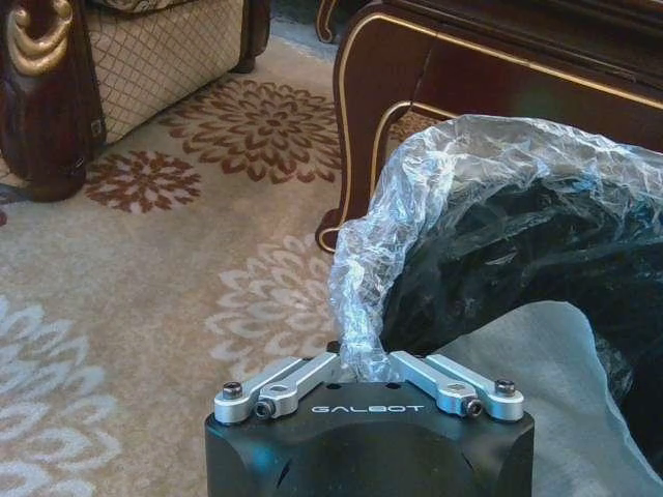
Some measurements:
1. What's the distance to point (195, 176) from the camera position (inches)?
35.0 in
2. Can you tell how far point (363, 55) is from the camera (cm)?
56.3 cm
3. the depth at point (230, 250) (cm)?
75.0 cm
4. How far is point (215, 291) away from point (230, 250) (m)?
0.103 m
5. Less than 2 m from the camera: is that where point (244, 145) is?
yep
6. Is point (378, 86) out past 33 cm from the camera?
yep
